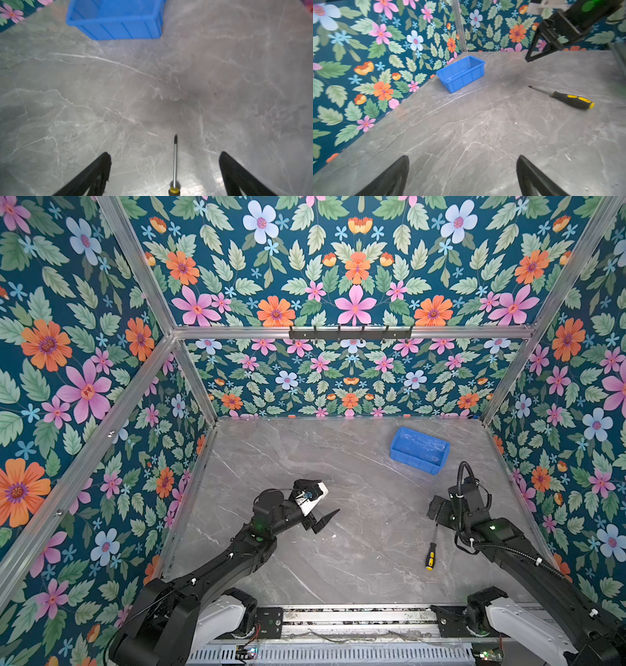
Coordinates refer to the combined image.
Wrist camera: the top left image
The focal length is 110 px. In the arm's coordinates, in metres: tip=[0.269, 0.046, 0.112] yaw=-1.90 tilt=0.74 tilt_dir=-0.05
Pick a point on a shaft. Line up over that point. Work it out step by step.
Shaft: pixel (175, 161)
Going straight down, the gripper lands at: (174, 140)
Error right in the image ≈ -0.001 m
Error up in the image ≈ -0.030 m
Image right, in the arm's axes = (cos(yaw), sin(yaw)) = (cos(-1.90), sin(-1.90)) = (-0.323, -0.946)
Image up, in the arm's axes = (-sin(yaw), cos(yaw)) = (0.946, -0.323)
Move = error right × image right + error up × image up = -0.001 × (-0.323, -0.946) + (-0.030) × (0.946, -0.323) = (-0.028, 0.011) m
Target = tip + move = (0.269, 0.046) + (-0.028, 0.011) = (0.241, 0.057) m
Distance to move = √((-0.028)² + 0.011²) = 0.030 m
Lined up to begin with (within 0.02 m)? 0.030 ≥ 0.02, so no
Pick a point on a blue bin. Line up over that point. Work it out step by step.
Blue bin: pixel (118, 28)
Going straight down, the gripper lands at: (174, 140)
Error right in the image ≈ -0.100 m
Error up in the image ≈ 0.199 m
Image right, in the arm's axes = (cos(yaw), sin(yaw)) = (cos(-1.90), sin(-1.90)) = (-0.323, -0.946)
Image up, in the arm's axes = (-sin(yaw), cos(yaw)) = (0.946, -0.323)
Move = error right × image right + error up × image up = -0.100 × (-0.323, -0.946) + 0.199 × (0.946, -0.323) = (0.221, 0.030) m
Target = tip + move = (0.269, 0.046) + (0.221, 0.030) = (0.490, 0.076) m
Distance to move = √(0.221² + 0.030²) = 0.223 m
Lined up to begin with (within 0.02 m)? 0.223 ≥ 0.02, so no
